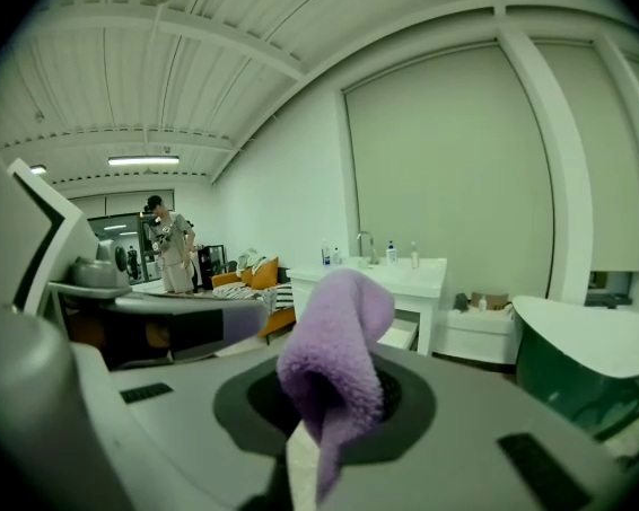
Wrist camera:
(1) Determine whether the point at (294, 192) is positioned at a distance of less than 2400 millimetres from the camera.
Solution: yes
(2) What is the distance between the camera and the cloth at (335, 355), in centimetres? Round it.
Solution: 6 centimetres
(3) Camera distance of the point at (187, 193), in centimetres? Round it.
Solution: 356 centimetres
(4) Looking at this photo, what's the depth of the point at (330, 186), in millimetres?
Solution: 1487 millimetres
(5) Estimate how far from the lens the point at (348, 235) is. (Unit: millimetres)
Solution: 1440 millimetres
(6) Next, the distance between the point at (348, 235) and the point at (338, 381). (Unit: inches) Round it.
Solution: 56 inches
